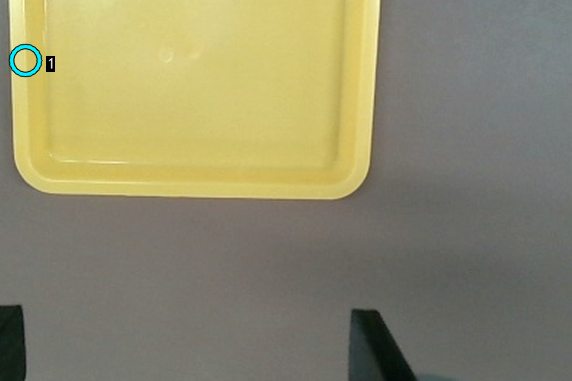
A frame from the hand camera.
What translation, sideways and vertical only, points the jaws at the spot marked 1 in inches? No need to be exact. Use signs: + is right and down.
[-7, -3]
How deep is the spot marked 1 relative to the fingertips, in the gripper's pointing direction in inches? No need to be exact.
14
